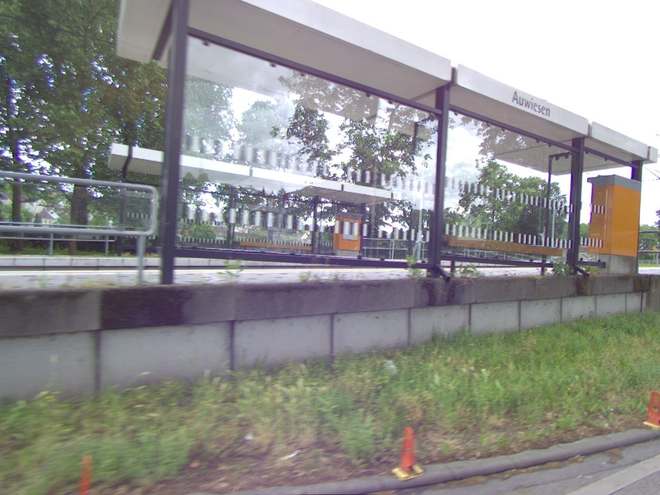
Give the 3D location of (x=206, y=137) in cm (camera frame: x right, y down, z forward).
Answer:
(-120, -103, 399)

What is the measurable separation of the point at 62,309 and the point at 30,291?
0.86 ft

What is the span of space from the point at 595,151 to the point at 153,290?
8.33 meters

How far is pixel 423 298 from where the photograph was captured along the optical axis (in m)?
5.35

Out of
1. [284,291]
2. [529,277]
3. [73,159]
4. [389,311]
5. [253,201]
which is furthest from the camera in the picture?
[253,201]

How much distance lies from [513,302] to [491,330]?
780mm

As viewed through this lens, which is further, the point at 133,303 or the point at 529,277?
the point at 529,277

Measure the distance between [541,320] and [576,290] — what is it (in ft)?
4.06

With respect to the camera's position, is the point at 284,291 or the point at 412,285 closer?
the point at 284,291

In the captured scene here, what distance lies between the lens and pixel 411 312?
17.9 ft

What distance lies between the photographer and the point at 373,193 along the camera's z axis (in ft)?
48.2

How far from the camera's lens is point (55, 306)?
3314mm

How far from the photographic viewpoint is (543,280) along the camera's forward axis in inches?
268

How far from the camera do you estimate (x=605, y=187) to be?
8.18 metres

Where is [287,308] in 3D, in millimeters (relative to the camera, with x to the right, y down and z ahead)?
(-462, 635, 4387)

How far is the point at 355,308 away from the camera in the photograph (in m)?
4.89

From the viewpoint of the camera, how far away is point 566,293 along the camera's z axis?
24.1 feet

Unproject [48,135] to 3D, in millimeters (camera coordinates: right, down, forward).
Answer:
(-13764, -5248, 20131)

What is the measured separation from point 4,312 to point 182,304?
1.30 m

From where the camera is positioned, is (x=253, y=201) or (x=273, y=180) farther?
(x=253, y=201)

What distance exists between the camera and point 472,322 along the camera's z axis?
605cm

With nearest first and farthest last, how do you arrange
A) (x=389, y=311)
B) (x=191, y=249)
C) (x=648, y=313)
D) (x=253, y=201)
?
(x=191, y=249)
(x=389, y=311)
(x=648, y=313)
(x=253, y=201)

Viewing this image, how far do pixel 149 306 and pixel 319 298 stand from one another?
174cm
